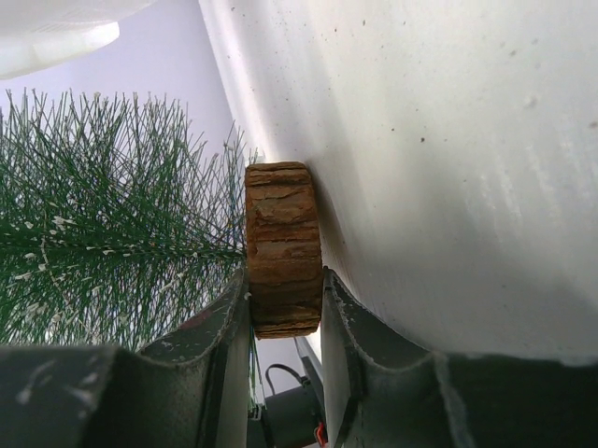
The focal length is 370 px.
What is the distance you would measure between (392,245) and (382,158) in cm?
2.4

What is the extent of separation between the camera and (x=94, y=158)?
0.155 m

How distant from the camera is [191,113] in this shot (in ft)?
2.397

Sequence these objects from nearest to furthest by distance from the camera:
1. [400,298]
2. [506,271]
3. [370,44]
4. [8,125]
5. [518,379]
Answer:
[518,379] → [506,271] → [370,44] → [400,298] → [8,125]

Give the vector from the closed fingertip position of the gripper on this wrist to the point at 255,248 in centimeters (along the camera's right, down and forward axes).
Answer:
(-1.1, -1.3, -2.5)

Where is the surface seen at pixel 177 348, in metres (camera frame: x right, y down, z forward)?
(-0.024, 0.024, 0.072)

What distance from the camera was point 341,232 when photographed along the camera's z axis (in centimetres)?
14.7

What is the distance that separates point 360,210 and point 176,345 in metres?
0.069

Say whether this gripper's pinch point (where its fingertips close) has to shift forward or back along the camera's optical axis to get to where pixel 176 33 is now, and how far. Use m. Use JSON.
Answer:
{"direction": "forward", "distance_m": 0.583}

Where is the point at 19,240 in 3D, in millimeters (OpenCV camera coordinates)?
(-116, 6, 150)

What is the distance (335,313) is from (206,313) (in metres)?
0.034

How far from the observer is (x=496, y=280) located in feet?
0.204

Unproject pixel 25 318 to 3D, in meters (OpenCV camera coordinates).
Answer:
(-0.115, 0.039, 0.153)

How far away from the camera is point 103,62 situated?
713mm

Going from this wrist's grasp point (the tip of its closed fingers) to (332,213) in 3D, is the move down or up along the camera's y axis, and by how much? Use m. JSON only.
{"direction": "up", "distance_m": 0.026}

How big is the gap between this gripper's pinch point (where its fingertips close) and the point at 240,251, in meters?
0.029

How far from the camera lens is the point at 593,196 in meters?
0.042

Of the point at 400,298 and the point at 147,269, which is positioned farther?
the point at 147,269

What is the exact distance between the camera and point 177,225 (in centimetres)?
16.0

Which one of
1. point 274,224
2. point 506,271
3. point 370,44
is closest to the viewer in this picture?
point 506,271

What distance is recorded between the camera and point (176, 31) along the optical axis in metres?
0.732

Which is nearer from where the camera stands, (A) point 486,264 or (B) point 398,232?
(A) point 486,264

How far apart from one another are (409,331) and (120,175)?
13.2 centimetres

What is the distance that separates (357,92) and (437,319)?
59mm

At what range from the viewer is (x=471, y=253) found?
67mm

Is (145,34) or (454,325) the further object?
(145,34)

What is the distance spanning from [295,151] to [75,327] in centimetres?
12.9
